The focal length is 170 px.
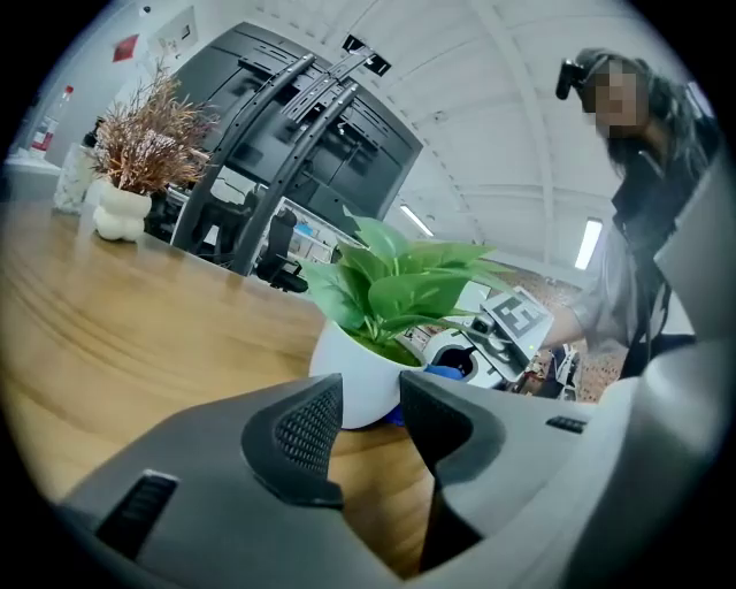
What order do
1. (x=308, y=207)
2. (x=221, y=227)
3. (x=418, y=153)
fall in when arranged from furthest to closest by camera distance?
(x=221, y=227) > (x=418, y=153) > (x=308, y=207)

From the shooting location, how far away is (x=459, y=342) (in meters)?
0.200

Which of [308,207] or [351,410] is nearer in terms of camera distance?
[351,410]

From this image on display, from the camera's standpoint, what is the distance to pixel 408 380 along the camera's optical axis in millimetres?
90

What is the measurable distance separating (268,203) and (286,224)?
1.510 meters

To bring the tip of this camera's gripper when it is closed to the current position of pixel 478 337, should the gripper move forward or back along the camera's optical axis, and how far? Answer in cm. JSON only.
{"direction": "forward", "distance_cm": 8.1}

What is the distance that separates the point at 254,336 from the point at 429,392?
0.667 ft

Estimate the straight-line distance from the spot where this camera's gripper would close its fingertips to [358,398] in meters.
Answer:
0.026

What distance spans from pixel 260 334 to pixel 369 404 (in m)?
0.166

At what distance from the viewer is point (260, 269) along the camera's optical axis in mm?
1610

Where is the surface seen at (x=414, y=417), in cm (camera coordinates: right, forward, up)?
(2.4, 7.9, -6.6)

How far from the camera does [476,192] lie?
7.807 feet

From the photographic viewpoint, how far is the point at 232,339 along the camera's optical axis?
0.158 m

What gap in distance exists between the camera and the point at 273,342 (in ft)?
0.656

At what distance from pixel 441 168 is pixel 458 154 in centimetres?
39.3

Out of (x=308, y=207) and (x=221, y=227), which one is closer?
(x=308, y=207)

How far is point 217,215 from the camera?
1.071 metres

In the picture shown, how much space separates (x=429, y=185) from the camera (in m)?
2.736

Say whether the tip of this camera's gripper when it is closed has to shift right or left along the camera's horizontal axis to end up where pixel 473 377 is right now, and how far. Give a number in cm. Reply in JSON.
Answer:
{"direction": "right", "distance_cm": 10.8}

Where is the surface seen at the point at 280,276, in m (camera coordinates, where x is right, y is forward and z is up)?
(-0.905, 1.665, 0.172)

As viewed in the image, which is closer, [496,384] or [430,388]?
[430,388]

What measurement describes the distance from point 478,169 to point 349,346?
297.4 cm

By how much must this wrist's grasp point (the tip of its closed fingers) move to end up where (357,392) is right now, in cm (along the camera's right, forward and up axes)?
(-1.6, 0.0, -1.5)

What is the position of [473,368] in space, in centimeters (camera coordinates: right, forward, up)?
(12.0, 17.3, -8.7)

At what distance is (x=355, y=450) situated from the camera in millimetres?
111

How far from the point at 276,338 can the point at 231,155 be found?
0.627m

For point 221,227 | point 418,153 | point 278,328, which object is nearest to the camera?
point 278,328
